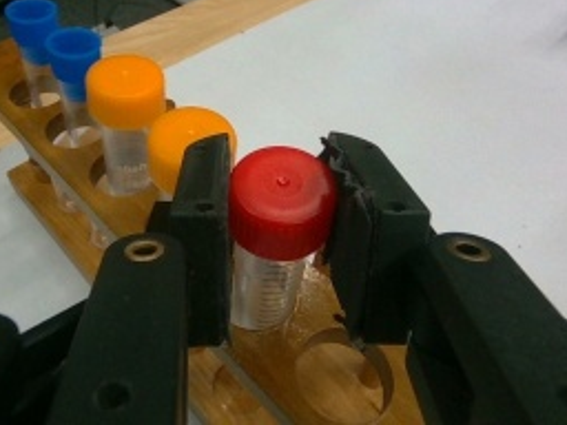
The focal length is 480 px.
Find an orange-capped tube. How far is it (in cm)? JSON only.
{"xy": [127, 76], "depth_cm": 12.7}
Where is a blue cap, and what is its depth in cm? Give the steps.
Location: (74, 43)
Edge pixels: (60, 86), (79, 27)
Size in pixels = sqrt((79 - 60)^2 + (86 - 27)^2) = 62 px
True size ≈ 2.0 cm
Distance = focal length * true size / size in pixels = 480 * 2.0 / 62 = 15.5 cm
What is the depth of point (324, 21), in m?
0.40
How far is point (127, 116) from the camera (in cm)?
12.4
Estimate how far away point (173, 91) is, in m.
0.33
